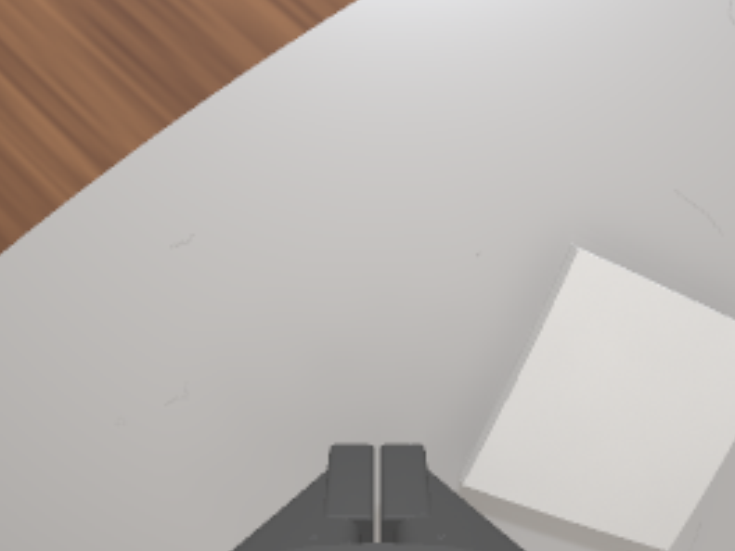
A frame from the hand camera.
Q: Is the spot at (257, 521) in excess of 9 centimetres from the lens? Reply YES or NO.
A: YES
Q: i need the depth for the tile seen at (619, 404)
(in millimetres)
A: 134 millimetres
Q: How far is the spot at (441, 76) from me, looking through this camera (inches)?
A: 5.0 inches
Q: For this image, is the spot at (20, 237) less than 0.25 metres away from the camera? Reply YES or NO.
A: YES
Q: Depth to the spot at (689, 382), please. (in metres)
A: 0.133 metres
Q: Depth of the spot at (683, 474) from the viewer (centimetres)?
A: 13.7 centimetres
